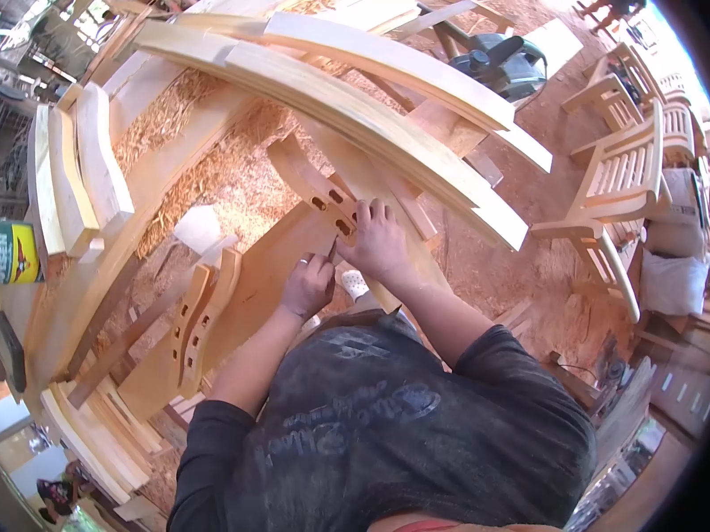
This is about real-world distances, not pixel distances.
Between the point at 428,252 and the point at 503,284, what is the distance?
119.4 centimetres

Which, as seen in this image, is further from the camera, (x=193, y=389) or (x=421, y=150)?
(x=193, y=389)

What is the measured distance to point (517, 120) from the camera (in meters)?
1.278

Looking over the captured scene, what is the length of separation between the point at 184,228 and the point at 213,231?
140mm

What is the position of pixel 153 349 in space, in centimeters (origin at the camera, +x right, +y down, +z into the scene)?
(-52.9, 23.1, 55.5)

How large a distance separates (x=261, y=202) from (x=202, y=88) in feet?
2.824

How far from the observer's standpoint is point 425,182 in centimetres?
49.3

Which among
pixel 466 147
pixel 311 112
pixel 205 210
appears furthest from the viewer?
pixel 205 210

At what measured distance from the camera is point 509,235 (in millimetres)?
531

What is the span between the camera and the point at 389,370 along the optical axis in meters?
0.286

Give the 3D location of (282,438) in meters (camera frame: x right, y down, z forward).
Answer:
(-0.061, 0.156, 0.203)

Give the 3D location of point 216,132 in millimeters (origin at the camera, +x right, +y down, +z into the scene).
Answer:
(-279, -276, 458)

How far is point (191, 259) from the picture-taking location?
4.305ft

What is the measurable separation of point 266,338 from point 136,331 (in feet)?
2.008

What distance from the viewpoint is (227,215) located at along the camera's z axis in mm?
1213

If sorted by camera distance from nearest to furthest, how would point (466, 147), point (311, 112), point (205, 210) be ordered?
point (311, 112) < point (466, 147) < point (205, 210)

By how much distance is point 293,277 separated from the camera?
1.614 feet

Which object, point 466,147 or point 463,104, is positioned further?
point 466,147

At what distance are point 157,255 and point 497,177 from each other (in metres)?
1.769

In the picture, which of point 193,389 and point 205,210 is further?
point 205,210

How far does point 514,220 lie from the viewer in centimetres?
52.4

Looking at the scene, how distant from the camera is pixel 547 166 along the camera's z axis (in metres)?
0.547

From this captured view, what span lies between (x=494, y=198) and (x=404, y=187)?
19.1 cm
